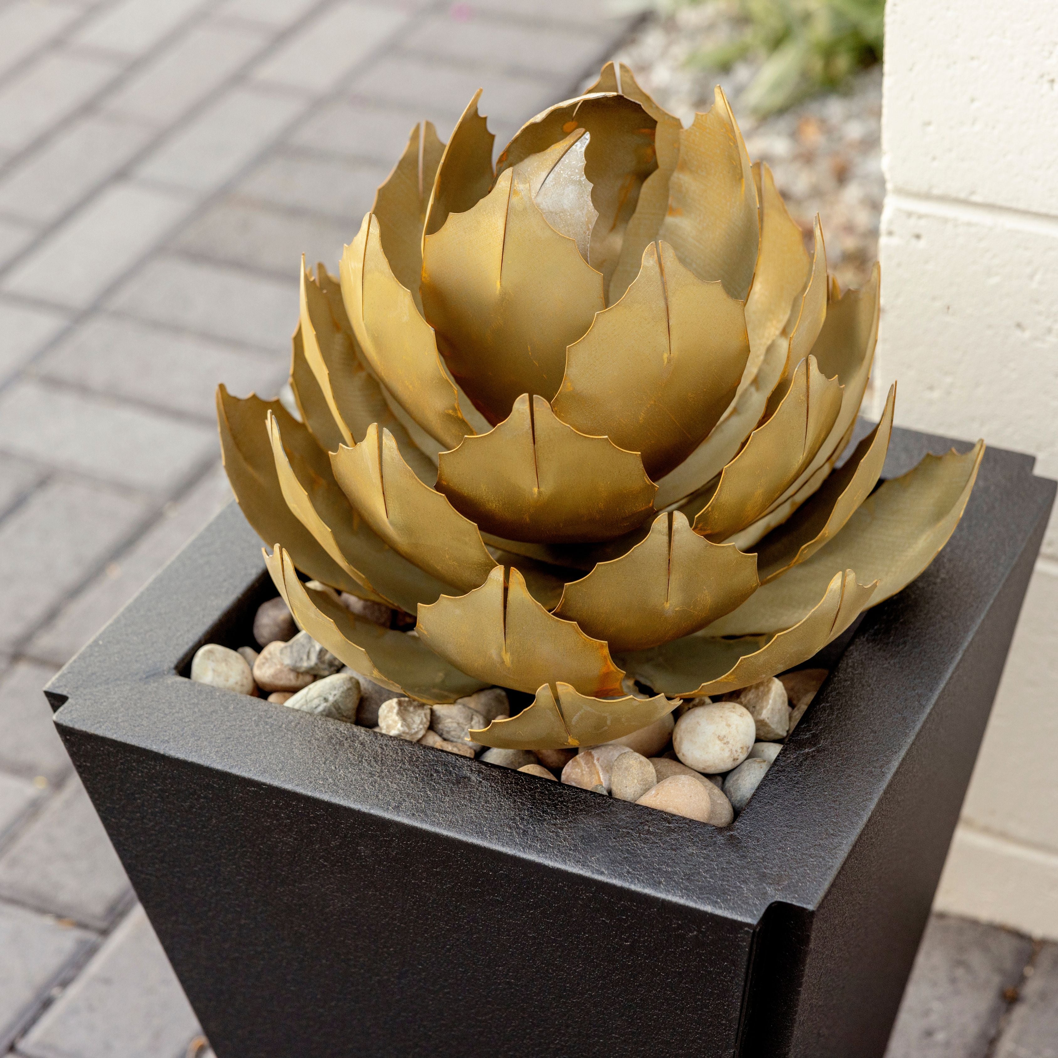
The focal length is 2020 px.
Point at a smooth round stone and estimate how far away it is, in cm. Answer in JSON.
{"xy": [714, 736], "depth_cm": 108.1}
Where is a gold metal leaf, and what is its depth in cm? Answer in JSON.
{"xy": [872, 543], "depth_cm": 110.4}
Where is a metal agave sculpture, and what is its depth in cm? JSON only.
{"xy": [582, 424], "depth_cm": 98.7}
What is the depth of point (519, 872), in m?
0.997
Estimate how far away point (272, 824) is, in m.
1.053
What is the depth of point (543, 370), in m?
1.003
